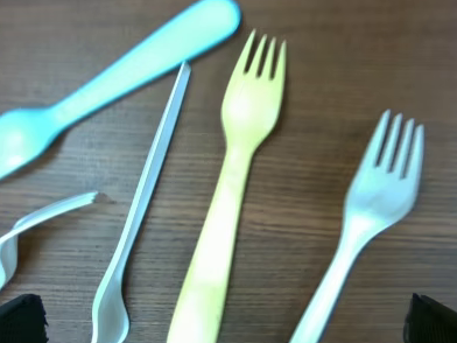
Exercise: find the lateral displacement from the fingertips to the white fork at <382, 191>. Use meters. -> right by 0.070
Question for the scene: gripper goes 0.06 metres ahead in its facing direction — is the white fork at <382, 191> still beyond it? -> Yep
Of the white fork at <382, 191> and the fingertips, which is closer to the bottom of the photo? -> The fingertips
